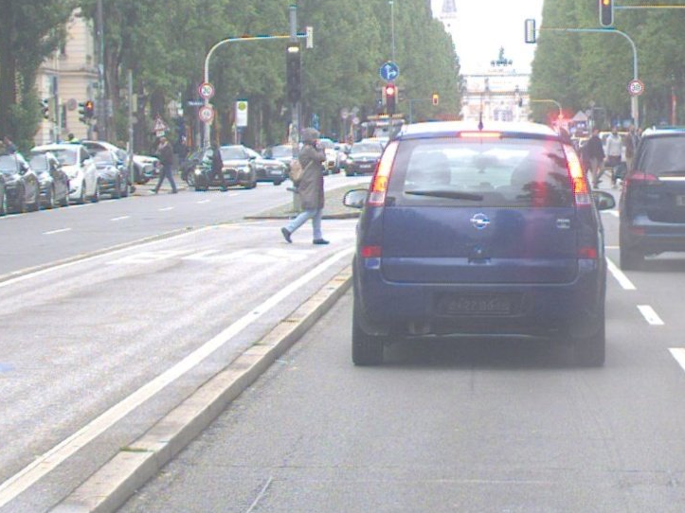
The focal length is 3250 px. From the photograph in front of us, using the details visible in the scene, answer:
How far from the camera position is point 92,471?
13909 mm

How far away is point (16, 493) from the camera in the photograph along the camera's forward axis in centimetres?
1298

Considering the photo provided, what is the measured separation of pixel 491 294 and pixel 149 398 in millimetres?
3767

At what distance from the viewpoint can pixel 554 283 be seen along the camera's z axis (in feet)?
68.2

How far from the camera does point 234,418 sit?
54.9ft

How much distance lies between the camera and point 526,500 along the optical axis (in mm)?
13634

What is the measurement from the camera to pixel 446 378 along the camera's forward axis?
20278mm

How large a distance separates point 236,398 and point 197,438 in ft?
7.41

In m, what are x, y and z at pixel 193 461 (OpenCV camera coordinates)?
(-0.67, 0.92, 14.79)

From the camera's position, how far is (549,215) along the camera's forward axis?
20779 millimetres

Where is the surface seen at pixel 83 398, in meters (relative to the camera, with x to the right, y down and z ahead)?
(-1.38, 0.75, 17.54)

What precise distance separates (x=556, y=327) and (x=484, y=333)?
0.50 metres

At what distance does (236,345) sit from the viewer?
2175 centimetres

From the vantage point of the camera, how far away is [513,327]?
2123cm

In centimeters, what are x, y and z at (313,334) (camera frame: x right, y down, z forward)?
(-20, 55, 2307)
